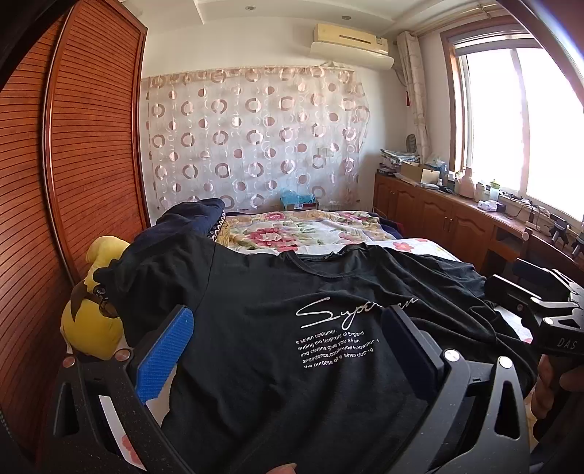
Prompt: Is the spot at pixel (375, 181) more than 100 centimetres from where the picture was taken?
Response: yes

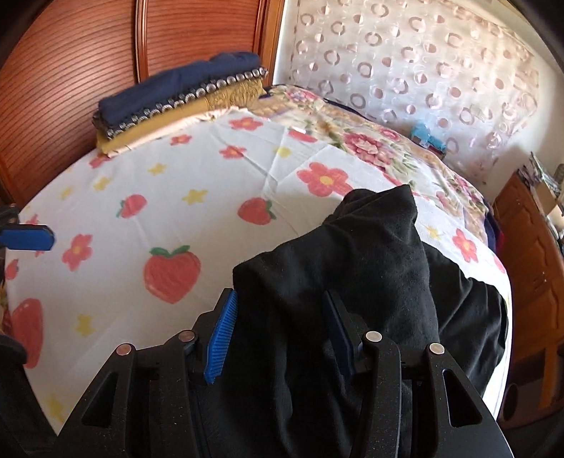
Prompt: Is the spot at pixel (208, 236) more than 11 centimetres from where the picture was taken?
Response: yes

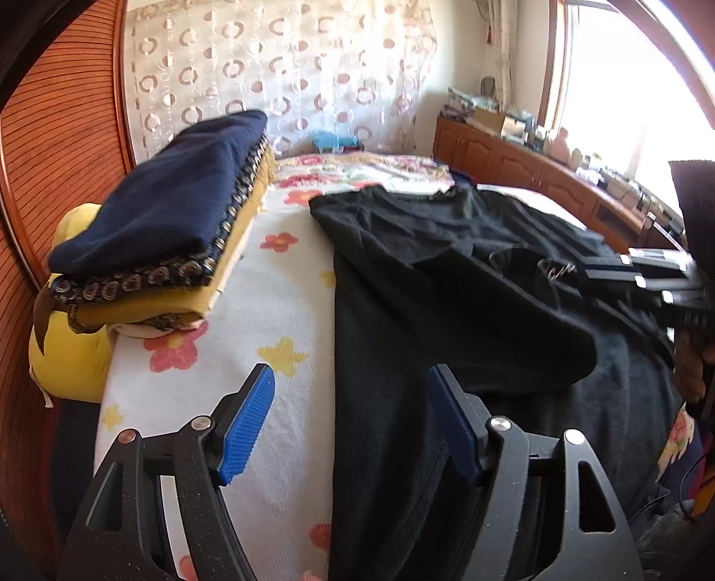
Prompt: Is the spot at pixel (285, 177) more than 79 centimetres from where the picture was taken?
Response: yes

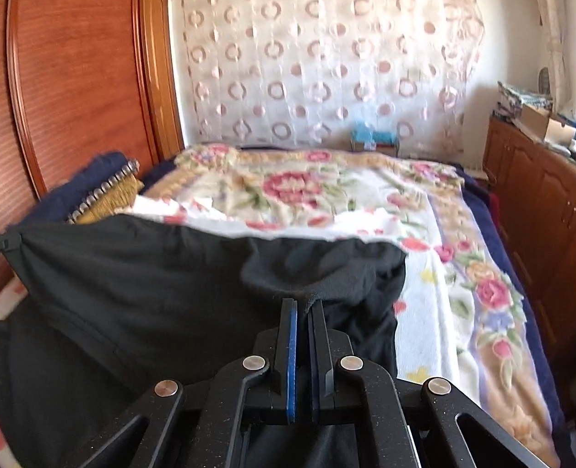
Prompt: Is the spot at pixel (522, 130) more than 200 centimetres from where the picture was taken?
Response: no

